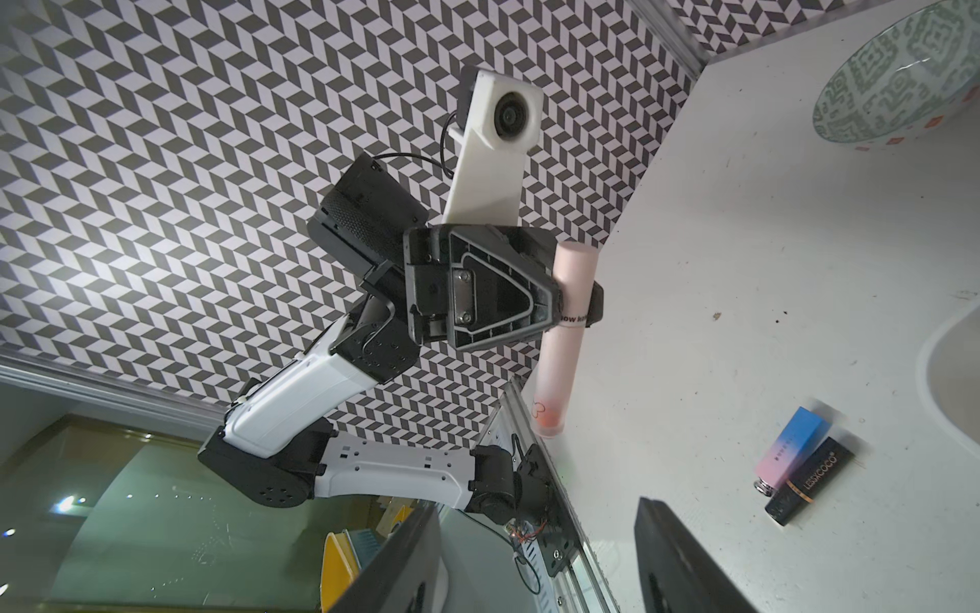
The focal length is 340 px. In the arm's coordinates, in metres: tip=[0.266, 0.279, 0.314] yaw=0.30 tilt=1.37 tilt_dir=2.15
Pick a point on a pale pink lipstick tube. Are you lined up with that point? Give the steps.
Pale pink lipstick tube: pixel (563, 371)
Where the gripper would land if lowered vertically: (891, 608)
Offset right in the picture ≈ -0.013 m
Offset up in the picture ≈ 0.068 m
Picture right, in the arm's axes = (cos(yaw), sin(yaw)) = (cos(0.30), sin(0.30)) = (0.955, 0.296)
Picture up, in the arm's axes = (-sin(yaw), cos(yaw)) = (-0.296, 0.955)
Move = offset right × picture right + offset up × picture up = -0.013 × (0.955, 0.296) + 0.068 × (-0.296, 0.955) = (-0.033, 0.061) m
Goal = tip + move = (0.266, 0.279) + (-0.033, 0.061) = (0.233, 0.340) m
Distance to move = √((-0.033)² + 0.061²) = 0.069 m
Lined up (within 0.02 m)? 0.069 ≥ 0.02, so no
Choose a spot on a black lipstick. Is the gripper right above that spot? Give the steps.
Black lipstick: pixel (810, 482)
Where the gripper would land if lowered vertically: (891, 608)
Offset right in the picture ≈ -0.004 m
Offset up in the picture ≈ 0.074 m
Picture right, in the arm's axes = (cos(yaw), sin(yaw)) = (cos(0.30), sin(0.30)) = (0.955, 0.296)
Picture up, in the arm's axes = (-sin(yaw), cos(yaw)) = (-0.296, 0.955)
Move = offset right × picture right + offset up × picture up = -0.004 × (0.955, 0.296) + 0.074 × (-0.296, 0.955) = (-0.026, 0.069) m
Goal = tip + move = (0.266, 0.279) + (-0.026, 0.069) = (0.240, 0.348) m
Distance to move = √((-0.026)² + 0.069²) = 0.074 m
Lined up (within 0.02 m)? 0.074 ≥ 0.02, so no
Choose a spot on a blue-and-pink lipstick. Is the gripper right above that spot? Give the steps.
Blue-and-pink lipstick: pixel (790, 445)
Where the gripper would land if lowered vertically: (891, 608)
Offset right in the picture ≈ -0.004 m
Offset up in the picture ≈ 0.103 m
Picture right, in the arm's axes = (cos(yaw), sin(yaw)) = (cos(0.30), sin(0.30)) = (0.955, 0.296)
Picture up, in the arm's axes = (-sin(yaw), cos(yaw)) = (-0.296, 0.955)
Move = offset right × picture right + offset up × picture up = -0.004 × (0.955, 0.296) + 0.103 × (-0.296, 0.955) = (-0.034, 0.097) m
Goal = tip + move = (0.266, 0.279) + (-0.034, 0.097) = (0.232, 0.376) m
Distance to move = √((-0.034)² + 0.097²) = 0.103 m
Lined up (within 0.02 m)? 0.103 ≥ 0.02, so no
